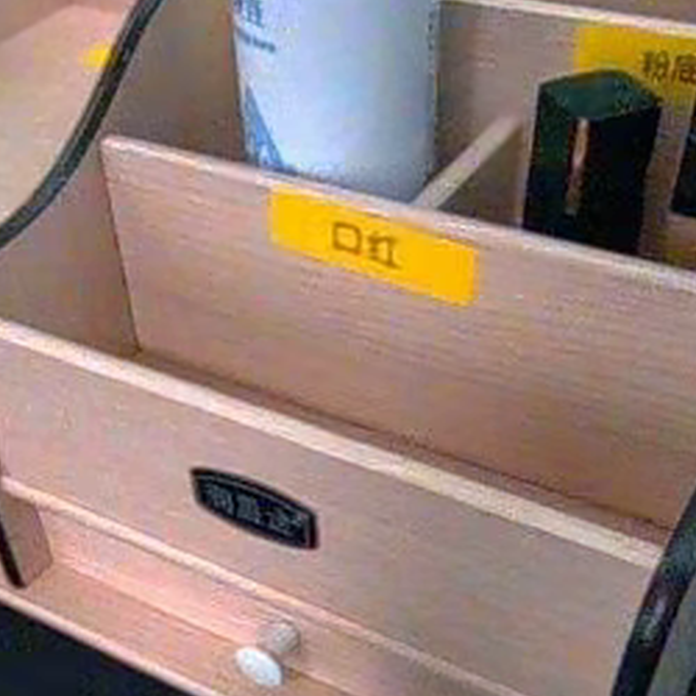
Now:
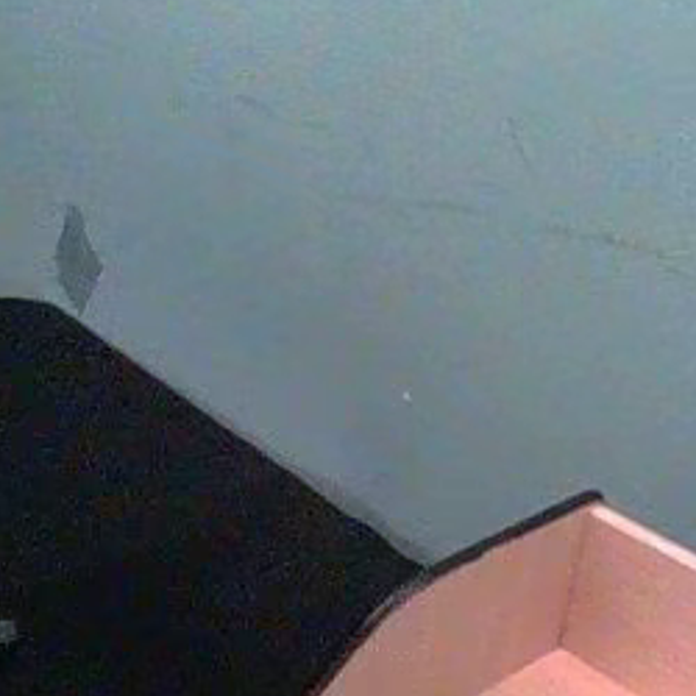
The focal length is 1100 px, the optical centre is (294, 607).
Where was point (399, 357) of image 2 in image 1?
out of view
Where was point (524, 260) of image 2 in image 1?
out of view
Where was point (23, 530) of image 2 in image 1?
out of view
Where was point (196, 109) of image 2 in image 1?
out of view
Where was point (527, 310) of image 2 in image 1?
out of view
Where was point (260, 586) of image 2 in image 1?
out of view
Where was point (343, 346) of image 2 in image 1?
out of view
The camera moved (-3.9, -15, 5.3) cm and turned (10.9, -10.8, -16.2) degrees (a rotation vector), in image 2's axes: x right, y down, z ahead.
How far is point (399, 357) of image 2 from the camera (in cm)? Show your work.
Same point in image 1: out of view, so can't triangulate
Depth ≈ 51.2 cm
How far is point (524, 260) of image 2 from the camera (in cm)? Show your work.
Same point in image 1: out of view, so can't triangulate
Depth ≈ 42.9 cm
